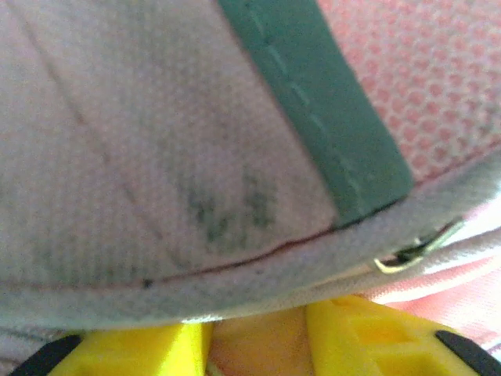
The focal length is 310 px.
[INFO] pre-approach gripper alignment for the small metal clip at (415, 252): 3.1cm to the right, 3.4cm up
